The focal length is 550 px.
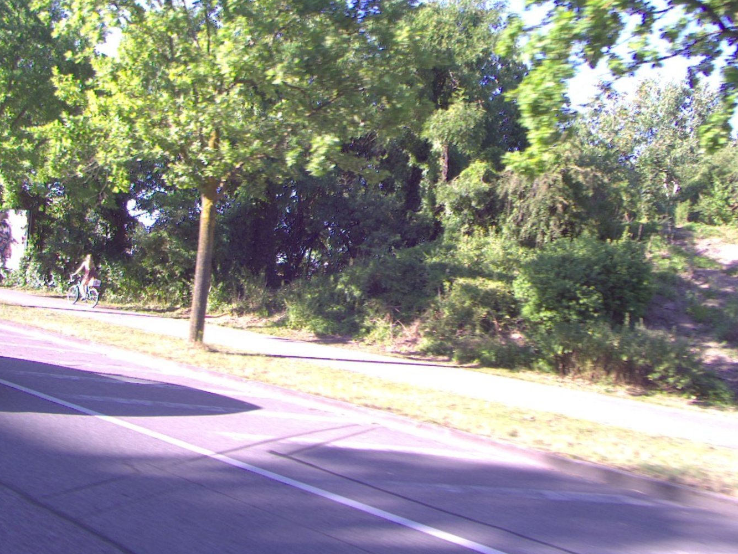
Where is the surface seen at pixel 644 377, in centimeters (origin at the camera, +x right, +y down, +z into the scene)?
(642, 226, 1301)

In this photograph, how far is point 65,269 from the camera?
74.6ft

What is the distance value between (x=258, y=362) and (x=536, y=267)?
8351 mm

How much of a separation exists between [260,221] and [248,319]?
21.7 ft

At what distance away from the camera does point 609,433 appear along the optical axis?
8097 millimetres

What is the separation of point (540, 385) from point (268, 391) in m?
6.34

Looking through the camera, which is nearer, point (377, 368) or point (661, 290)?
point (377, 368)

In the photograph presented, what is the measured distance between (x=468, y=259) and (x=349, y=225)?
588 centimetres

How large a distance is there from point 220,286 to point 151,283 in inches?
189

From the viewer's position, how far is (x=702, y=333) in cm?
1476

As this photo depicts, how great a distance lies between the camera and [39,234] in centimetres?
2776

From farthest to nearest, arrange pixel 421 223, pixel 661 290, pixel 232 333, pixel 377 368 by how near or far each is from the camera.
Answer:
1. pixel 421 223
2. pixel 661 290
3. pixel 232 333
4. pixel 377 368

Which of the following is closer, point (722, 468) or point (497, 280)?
point (722, 468)

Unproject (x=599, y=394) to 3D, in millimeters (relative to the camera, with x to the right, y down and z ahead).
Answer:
(4861, 2393, 11718)

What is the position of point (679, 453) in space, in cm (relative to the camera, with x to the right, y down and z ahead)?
(401, 220, 718)

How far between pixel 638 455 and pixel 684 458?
590mm

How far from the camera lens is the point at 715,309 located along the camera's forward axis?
1511 centimetres

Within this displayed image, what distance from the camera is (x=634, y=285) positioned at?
15.3 meters

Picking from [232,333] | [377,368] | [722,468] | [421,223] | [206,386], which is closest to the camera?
[722,468]

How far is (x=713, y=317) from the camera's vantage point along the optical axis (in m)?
15.1

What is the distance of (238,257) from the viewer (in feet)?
70.7

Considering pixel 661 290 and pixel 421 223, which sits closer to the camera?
pixel 661 290

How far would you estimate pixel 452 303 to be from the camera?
15576 mm
